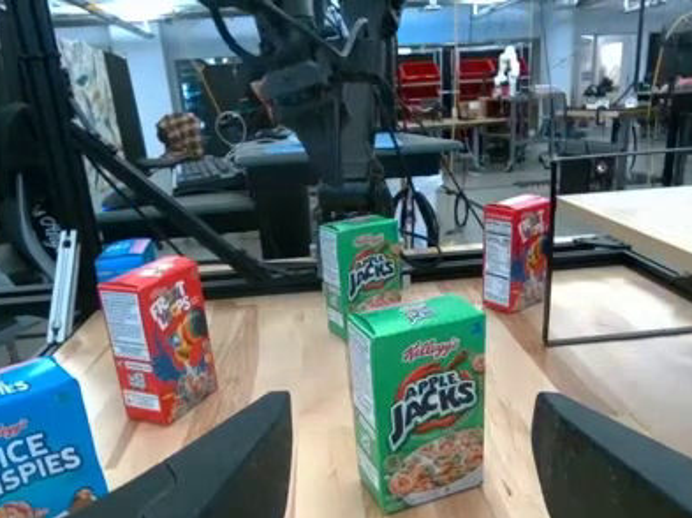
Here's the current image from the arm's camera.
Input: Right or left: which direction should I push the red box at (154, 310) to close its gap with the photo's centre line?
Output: right
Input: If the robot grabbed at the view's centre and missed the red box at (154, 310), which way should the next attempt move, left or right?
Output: left
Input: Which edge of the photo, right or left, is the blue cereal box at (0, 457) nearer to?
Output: left
